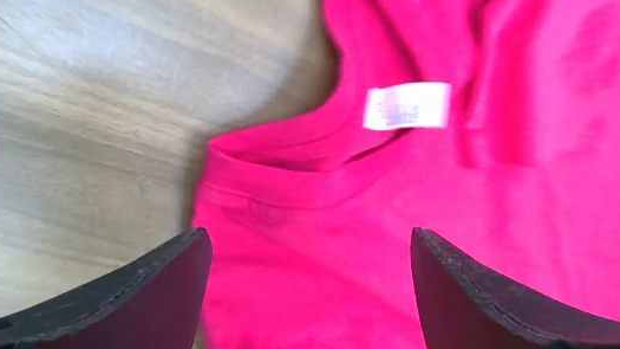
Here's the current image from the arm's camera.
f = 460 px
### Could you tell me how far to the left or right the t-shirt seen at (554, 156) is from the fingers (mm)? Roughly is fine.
Right by 183mm

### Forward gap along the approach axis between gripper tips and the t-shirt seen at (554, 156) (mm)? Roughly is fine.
Approx. 162mm

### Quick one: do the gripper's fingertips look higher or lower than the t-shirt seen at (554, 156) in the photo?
Lower

